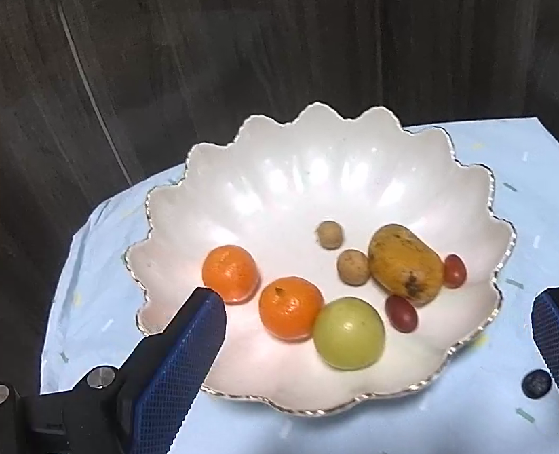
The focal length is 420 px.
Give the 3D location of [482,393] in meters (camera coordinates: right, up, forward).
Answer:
(0.131, -0.119, 0.246)

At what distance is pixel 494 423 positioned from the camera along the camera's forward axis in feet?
0.753

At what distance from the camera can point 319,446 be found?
25.2 centimetres

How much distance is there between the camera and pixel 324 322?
0.262 meters

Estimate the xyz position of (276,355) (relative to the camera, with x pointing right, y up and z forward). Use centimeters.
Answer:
(-0.5, -9.4, 29.6)

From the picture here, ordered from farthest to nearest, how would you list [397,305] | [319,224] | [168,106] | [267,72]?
[267,72], [168,106], [319,224], [397,305]

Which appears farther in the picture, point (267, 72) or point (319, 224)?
point (267, 72)

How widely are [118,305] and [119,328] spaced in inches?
0.91

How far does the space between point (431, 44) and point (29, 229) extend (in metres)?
0.604

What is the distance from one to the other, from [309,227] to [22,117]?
0.340 metres

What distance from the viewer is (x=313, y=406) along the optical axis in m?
0.224

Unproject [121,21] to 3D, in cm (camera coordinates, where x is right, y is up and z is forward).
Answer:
(-18.6, 21.4, 39.9)

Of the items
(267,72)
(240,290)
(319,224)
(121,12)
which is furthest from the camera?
(267,72)

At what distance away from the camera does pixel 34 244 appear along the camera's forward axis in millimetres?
482

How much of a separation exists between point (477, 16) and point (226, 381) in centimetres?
49.0

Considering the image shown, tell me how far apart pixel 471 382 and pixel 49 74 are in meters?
0.488

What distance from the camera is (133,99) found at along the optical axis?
0.463 meters

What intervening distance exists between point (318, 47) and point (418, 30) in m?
0.150

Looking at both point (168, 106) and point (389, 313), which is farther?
point (168, 106)

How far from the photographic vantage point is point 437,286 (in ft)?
0.900

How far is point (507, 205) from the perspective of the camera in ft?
1.134

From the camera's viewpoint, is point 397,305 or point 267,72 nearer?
point 397,305

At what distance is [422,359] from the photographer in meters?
0.250
